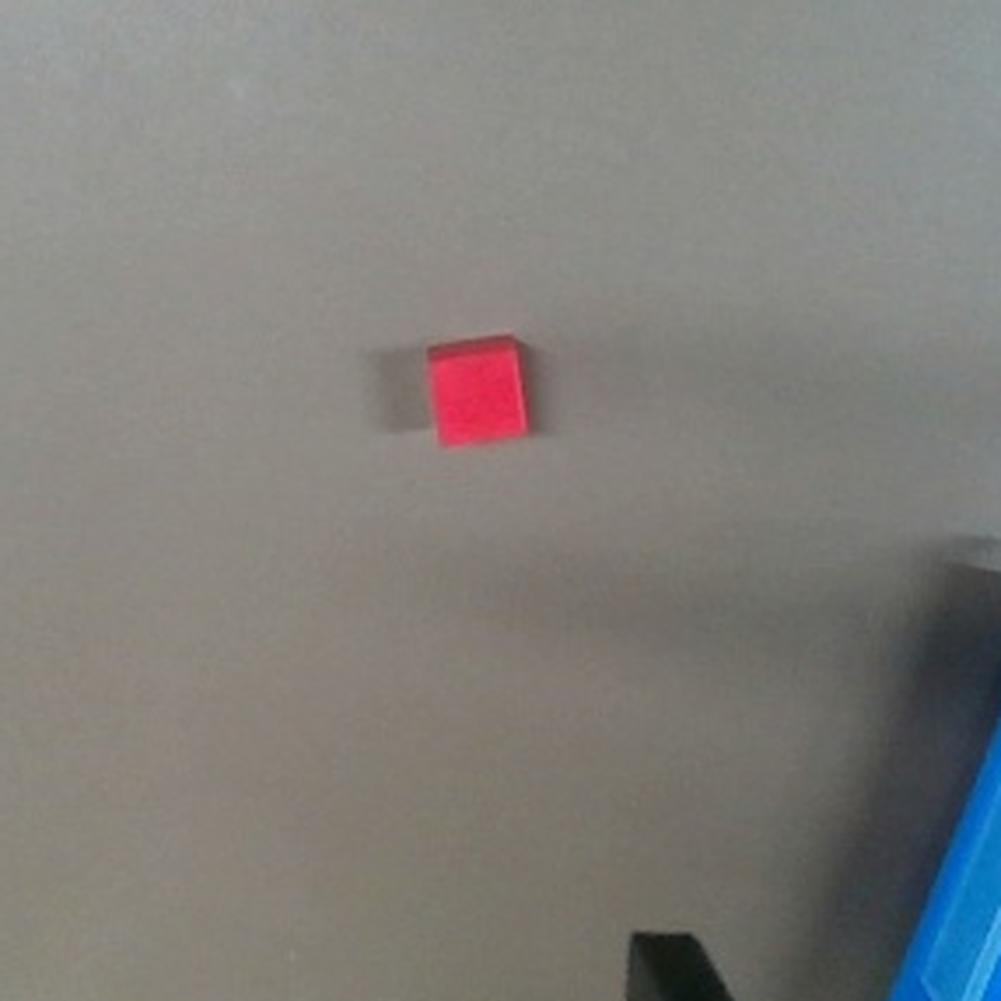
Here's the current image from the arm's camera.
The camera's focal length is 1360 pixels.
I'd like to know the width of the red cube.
In reality, the red cube is 0.038 m wide.
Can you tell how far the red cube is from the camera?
From the lens, the red cube is about 0.546 m away.
